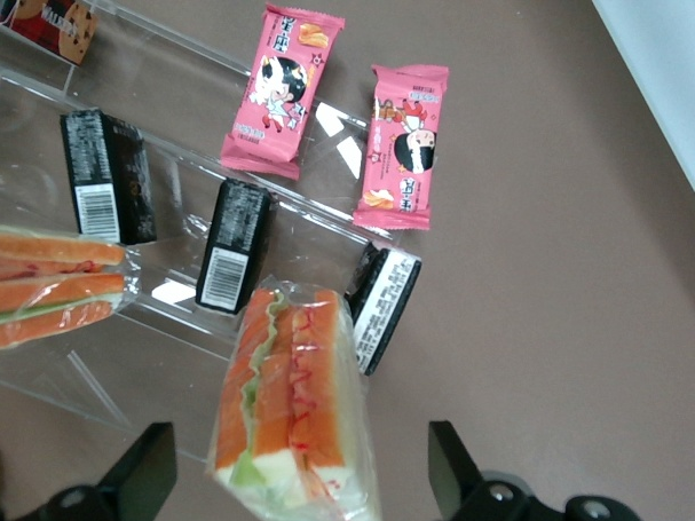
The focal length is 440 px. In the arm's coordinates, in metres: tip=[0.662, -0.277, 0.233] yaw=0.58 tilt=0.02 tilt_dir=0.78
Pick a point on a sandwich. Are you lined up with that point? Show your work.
Sandwich: at (287, 400)
Where the gripper would land: (305, 426)
Offset right in the picture ≈ -0.007 m
Offset up in the picture ≈ 0.006 m
Picture right, in the arm's axes = (cos(yaw), sin(yaw)) = (cos(0.58), sin(0.58)) = (0.836, 0.548)
Picture up, in the arm's axes = (-sin(yaw), cos(yaw)) = (-0.548, 0.836)
Move = offset right × picture right + offset up × picture up = -0.007 × (0.836, 0.548) + 0.006 × (-0.548, 0.836) = (-0.009, 0.001) m
Target = tip + move = (0.662, -0.277) + (-0.009, 0.001) = (0.653, -0.276) m
Length of the move = √((-0.009)² + 0.001²) = 0.009 m
Lined up (within 0.02 m)? 0.009 < 0.02, so yes
